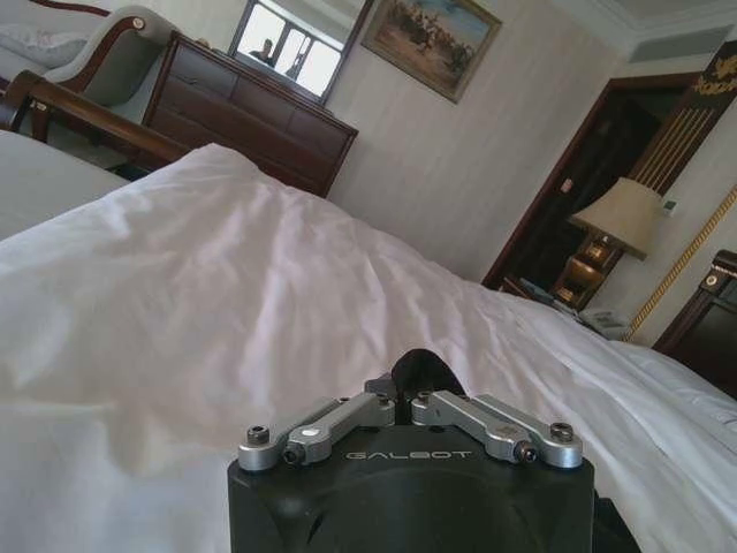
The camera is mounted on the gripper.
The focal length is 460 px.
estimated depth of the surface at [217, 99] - 2.56 m
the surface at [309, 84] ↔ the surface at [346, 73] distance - 0.26 m
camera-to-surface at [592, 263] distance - 2.38 m
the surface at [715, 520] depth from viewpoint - 0.68 m
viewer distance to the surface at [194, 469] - 0.30 m
